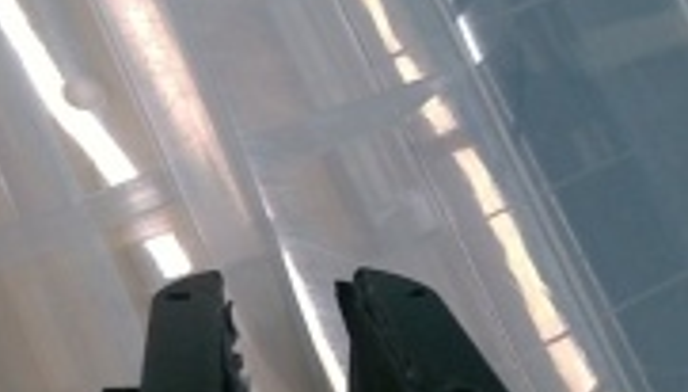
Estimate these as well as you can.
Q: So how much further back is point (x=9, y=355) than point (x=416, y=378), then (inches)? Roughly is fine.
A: ~7 inches
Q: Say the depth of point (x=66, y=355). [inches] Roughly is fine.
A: ~10 inches
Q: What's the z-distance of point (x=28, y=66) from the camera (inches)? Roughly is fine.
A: ~11 inches
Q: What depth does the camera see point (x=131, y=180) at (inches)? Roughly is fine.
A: ~11 inches
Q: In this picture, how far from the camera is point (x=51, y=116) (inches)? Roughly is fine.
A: ~11 inches
